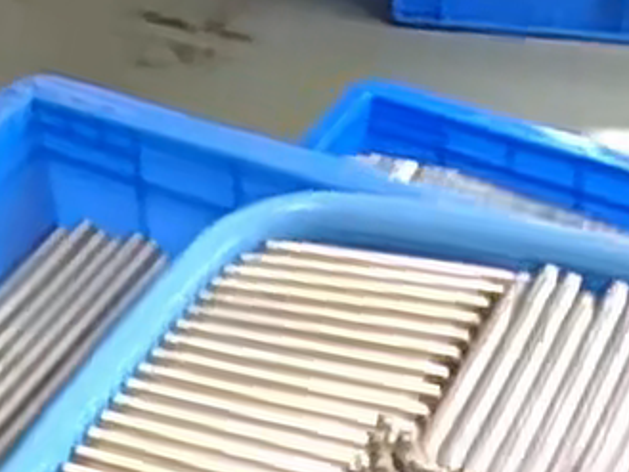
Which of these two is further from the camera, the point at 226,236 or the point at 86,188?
the point at 86,188

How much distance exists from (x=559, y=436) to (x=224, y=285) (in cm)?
13.3

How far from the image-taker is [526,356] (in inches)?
17.88

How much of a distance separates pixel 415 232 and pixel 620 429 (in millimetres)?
105

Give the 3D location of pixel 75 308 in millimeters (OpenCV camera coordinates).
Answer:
(-97, 29, 571)

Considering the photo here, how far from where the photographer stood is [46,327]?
564 mm

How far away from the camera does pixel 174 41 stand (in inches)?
59.24

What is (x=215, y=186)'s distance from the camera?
1.842 ft

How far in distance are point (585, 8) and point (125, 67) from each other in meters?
0.465

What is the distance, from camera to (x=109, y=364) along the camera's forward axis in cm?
46.4

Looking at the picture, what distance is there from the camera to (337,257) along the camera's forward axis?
20.43 inches

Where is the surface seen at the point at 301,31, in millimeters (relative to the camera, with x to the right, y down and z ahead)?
(-15, -226, 1567)

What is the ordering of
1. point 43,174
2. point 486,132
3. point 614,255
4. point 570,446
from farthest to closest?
point 486,132 → point 43,174 → point 614,255 → point 570,446

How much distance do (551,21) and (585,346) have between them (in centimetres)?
102.4

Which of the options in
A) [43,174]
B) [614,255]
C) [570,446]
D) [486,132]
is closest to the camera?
[570,446]

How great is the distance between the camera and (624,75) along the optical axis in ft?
6.090

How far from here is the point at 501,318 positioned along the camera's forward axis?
1.528 ft

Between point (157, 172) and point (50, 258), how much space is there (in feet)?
0.202

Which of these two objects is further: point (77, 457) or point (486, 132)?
point (486, 132)

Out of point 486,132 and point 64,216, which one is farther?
point 486,132

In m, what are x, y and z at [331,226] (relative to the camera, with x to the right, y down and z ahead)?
(0.006, -0.003, 0.509)

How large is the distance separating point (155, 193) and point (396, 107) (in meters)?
0.362

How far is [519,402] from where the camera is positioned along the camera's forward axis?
17.44 inches
